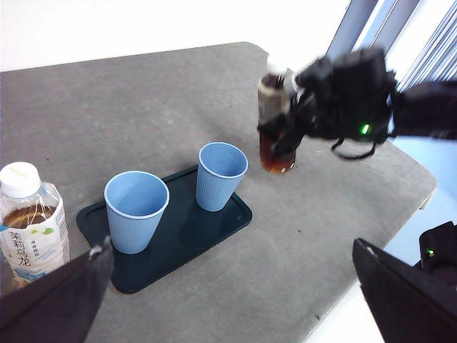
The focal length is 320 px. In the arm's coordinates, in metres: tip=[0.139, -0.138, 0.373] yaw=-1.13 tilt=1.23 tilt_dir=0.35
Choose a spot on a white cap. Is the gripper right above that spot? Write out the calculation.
White cap: pixel (19, 178)
Spot straight below the gripper: below the picture
Gap right in the picture: about -0.166 m
Gap up in the picture: about 0.142 m
Picture right, in the arm's axes = (cos(yaw), sin(yaw)) = (cos(-1.13), sin(-1.13)) = (0.427, -0.904)
Picture up, in the arm's axes = (-sin(yaw), cos(yaw)) = (0.904, 0.427)
Move = gap right * picture right + gap up * picture up = -0.166 * (0.427, -0.904) + 0.142 * (0.904, 0.427) = (0.057, 0.211) m
New position = tip + move = (0.139, -0.138) + (0.057, 0.211) = (0.196, 0.073) m
Distance to move = sqrt(0.057^2 + 0.211^2) = 0.219 m
Lined up (within 0.02 m)? 0.219 >= 0.02, so no
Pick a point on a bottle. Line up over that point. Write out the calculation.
Bottle: pixel (33, 241)
Spot straight below the gripper: below the picture
Gap right in the picture: about -0.155 m
Gap up in the picture: about 0.123 m
Picture right, in the arm's axes = (cos(yaw), sin(yaw)) = (cos(-1.13), sin(-1.13)) = (0.427, -0.904)
Picture up, in the arm's axes = (-sin(yaw), cos(yaw)) = (0.904, 0.427)
Move = gap right * picture right + gap up * picture up = -0.155 * (0.427, -0.904) + 0.123 * (0.904, 0.427) = (0.045, 0.193) m
New position = tip + move = (0.139, -0.138) + (0.045, 0.193) = (0.184, 0.055) m
Distance to move = sqrt(0.045^2 + 0.193^2) = 0.198 m
Already lined up (within 0.02 m)? 0.198 >= 0.02, so no
